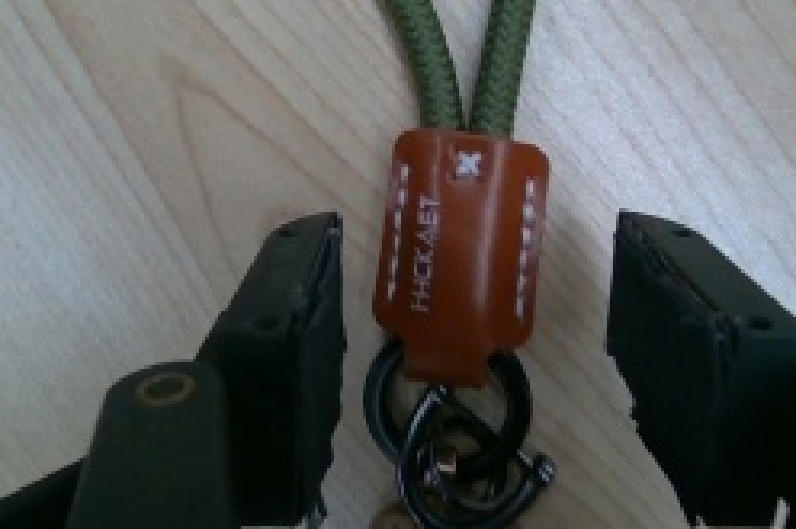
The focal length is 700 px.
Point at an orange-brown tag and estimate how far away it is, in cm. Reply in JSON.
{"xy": [457, 283], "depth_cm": 10.7}
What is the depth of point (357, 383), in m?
0.121
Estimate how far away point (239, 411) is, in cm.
7.2
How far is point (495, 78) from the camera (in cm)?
11.4
